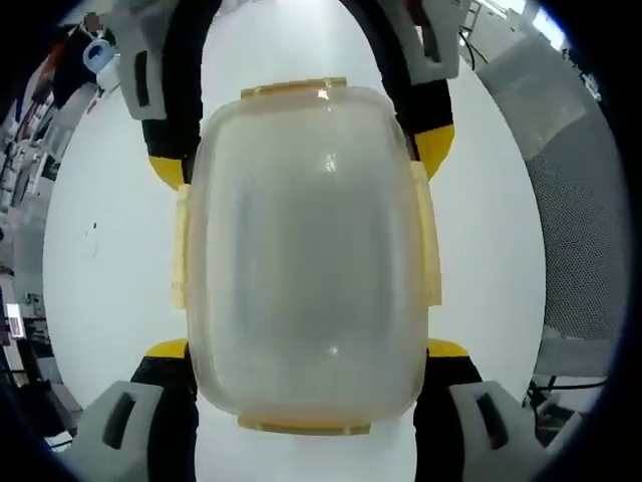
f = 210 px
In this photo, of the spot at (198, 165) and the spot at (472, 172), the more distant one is the spot at (472, 172).
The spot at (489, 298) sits 133 mm from the camera.
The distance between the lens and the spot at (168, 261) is 167 mm.
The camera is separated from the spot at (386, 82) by 66 mm.
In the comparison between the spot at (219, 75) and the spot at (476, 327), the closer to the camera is the spot at (476, 327).
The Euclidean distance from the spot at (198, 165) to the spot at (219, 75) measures 225 mm.
